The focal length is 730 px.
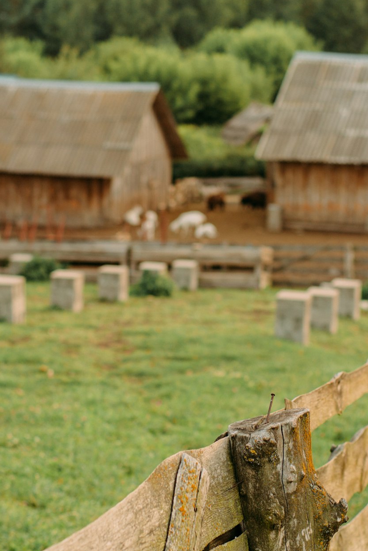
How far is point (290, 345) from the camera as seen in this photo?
1185 centimetres

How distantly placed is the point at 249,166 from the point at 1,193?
17035 mm

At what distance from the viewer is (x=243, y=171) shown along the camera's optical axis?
38.9 metres

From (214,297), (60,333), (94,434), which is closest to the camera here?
(94,434)

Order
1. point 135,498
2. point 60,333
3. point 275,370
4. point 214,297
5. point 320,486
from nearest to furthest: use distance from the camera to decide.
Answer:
point 135,498 → point 320,486 → point 275,370 → point 60,333 → point 214,297

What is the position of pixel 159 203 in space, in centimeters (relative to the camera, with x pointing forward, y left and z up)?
(2944, 98, 288)

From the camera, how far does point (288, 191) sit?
2513cm

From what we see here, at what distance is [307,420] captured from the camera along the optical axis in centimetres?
249

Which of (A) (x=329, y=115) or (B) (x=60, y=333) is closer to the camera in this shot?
(B) (x=60, y=333)

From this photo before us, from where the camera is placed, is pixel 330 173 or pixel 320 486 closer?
pixel 320 486

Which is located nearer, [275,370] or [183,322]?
[275,370]

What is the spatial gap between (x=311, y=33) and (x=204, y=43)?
683 inches

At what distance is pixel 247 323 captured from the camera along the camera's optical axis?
45.4 ft

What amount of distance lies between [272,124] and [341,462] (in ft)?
74.2

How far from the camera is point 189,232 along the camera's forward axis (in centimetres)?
2508

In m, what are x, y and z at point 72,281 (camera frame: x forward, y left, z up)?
(14.34, 2.18, -0.12)

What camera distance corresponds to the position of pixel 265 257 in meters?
17.5

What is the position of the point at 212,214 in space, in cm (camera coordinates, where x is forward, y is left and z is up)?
(2926, -113, 242)

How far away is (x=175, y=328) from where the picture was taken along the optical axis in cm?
1315

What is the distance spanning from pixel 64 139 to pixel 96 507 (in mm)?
19787

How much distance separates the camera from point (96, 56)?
201ft

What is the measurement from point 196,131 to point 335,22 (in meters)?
40.5

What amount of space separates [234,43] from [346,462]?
206ft
